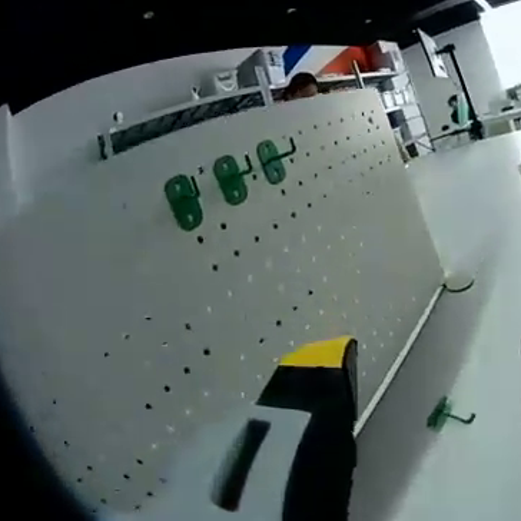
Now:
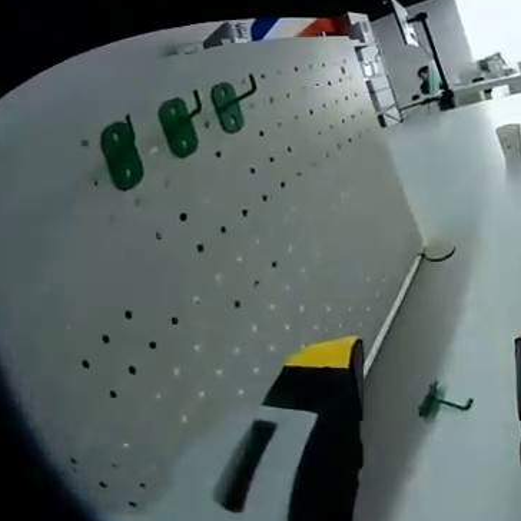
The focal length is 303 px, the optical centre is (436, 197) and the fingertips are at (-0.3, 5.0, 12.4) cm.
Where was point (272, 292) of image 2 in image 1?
[308, 315]
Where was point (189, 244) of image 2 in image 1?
[240, 276]
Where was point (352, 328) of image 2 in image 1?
[374, 348]
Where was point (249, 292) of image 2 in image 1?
[289, 315]
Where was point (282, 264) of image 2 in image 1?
[317, 292]
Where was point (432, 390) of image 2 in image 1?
[440, 405]
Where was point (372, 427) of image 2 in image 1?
[384, 435]
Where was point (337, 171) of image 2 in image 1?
[366, 211]
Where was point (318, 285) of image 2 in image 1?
[347, 310]
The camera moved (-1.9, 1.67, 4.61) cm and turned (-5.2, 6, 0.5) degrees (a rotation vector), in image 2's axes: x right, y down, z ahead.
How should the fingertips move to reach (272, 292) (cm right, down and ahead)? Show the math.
Same point in image 1: (308, 315)
Lens distortion: too large to triangulate
Depth by eye ≈ 21.9 cm
Right of the camera ≈ -13.8 cm
Down from the camera ≈ 8.0 cm
Offset = (right, down, depth) - fingertips = (-13.8, 8.0, 21.9) - (-0.3, 5.0, 12.4) = (-13.5, 3.0, 9.5) cm
Would the fingertips close on that exact spot? no
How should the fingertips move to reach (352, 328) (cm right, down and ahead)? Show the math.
Same point in image 1: (374, 348)
Lens distortion: too large to triangulate
Depth by eye ≈ 30.7 cm
Right of the camera ≈ -9.4 cm
Down from the camera ≈ 14.7 cm
Offset = (right, down, depth) - fingertips = (-9.4, 14.7, 30.7) - (-0.3, 5.0, 12.4) = (-9.1, 9.7, 18.3) cm
Would the fingertips close on that exact spot? no
